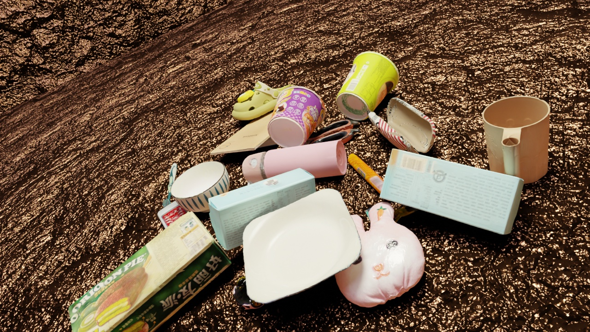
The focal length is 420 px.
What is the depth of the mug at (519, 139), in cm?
60.3
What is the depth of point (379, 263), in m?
0.55
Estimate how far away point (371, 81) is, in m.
0.87
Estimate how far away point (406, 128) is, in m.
0.75
